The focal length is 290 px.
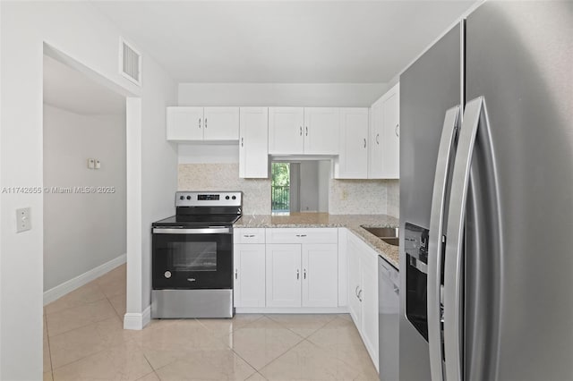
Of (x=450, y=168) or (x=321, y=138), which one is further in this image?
(x=321, y=138)

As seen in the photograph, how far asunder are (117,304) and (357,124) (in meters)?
3.26

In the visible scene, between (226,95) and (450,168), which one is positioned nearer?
(450,168)

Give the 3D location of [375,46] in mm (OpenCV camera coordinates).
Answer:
(785, -1273, 2557)

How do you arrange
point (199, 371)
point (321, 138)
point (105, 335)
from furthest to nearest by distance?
1. point (321, 138)
2. point (105, 335)
3. point (199, 371)

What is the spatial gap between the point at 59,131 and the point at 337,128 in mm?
3281

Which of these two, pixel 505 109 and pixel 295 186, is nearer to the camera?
pixel 505 109

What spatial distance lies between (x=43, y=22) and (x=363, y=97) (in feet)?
9.78

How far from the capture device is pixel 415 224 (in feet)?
3.06

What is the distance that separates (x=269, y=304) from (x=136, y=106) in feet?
7.31

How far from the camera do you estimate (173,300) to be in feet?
9.16

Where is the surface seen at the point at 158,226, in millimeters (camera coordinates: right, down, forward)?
(-1224, 345, 2766)

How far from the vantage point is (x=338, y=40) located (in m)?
2.45

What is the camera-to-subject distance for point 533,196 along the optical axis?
50 cm

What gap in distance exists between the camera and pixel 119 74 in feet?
7.41

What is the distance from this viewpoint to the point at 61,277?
343 centimetres

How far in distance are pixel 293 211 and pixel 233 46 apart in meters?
1.91

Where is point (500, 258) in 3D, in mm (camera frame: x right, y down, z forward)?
(413, 131, 561)

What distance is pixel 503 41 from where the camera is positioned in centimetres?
57

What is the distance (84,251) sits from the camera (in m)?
3.84

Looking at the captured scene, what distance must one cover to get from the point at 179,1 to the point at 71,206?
3.02m

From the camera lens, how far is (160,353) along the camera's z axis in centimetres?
225

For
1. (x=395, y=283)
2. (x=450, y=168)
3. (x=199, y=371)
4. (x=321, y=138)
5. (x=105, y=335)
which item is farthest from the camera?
(x=321, y=138)
